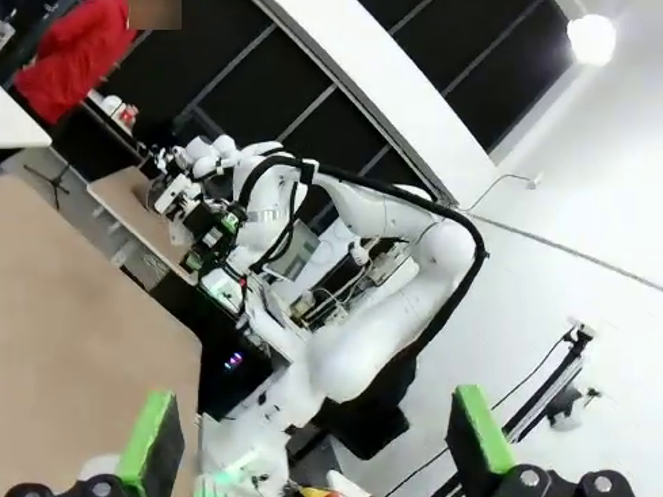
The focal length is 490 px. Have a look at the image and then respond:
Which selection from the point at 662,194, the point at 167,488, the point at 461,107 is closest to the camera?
the point at 167,488

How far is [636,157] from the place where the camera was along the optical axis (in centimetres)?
359.9

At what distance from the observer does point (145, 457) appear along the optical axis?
10.6 centimetres

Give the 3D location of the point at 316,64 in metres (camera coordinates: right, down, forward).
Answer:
(-0.136, -1.800, 4.571)

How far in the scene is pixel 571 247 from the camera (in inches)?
140.24

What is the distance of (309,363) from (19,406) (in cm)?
62.6

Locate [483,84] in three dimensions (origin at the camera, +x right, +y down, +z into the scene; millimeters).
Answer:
(1643, -1773, 4941)

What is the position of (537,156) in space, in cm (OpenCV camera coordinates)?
(213.4, -96.1, 473.0)

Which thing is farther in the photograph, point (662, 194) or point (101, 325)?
point (662, 194)

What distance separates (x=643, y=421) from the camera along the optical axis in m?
2.216

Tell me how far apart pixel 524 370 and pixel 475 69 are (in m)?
3.255

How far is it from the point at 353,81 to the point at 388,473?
3440mm

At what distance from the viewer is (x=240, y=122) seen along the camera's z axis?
4.514m

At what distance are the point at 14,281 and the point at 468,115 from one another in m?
4.962

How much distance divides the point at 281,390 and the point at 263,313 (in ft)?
4.504

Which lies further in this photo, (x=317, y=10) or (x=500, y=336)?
(x=317, y=10)

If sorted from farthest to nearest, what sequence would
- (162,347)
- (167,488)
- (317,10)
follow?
(317,10), (162,347), (167,488)

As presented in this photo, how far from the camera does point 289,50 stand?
4466 mm

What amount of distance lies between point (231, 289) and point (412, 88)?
3319 millimetres

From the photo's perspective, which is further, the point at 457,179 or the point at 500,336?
the point at 457,179

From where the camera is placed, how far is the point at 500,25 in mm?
4860

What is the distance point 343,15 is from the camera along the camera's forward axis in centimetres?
430.4

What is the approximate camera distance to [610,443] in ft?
7.479
